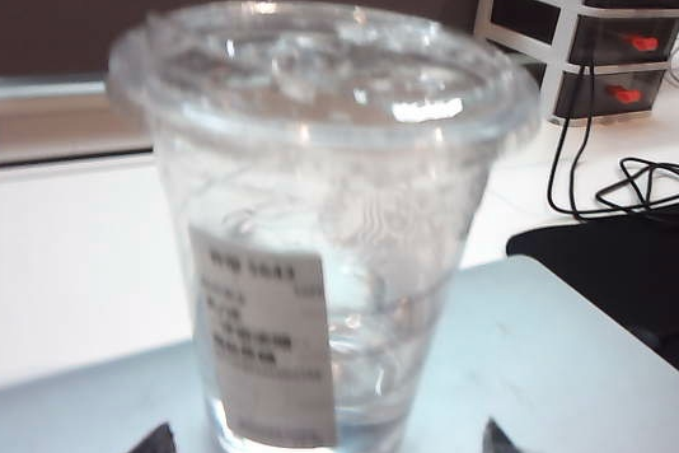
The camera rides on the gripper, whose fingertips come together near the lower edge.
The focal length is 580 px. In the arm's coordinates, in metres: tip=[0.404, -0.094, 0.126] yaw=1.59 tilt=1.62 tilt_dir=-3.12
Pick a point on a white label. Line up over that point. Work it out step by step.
White label: at (266, 348)
Where the gripper would land: below the picture
Error right in the picture ~ -0.018 m
Error up in the picture ~ 0.040 m
Picture right, in the arm's axes = (cos(yaw), sin(yaw)) = (cos(1.59), sin(1.59)) = (-0.019, 1.000)
Picture up, in the arm's axes = (-sin(yaw), cos(yaw)) = (-1.000, -0.019)
Move = error right * picture right + error up * picture up = -0.018 * (-0.019, 1.000) + 0.040 * (-1.000, -0.019) = (-0.040, -0.019) m
Goal = tip + move = (0.404, -0.094) + (-0.040, -0.019) = (0.364, -0.113) m
Distance to move = sqrt((-0.040)**2 + (-0.019)**2) = 0.044 m
Lined up before moving (within 0.02 m)? 0.044 >= 0.02, so no
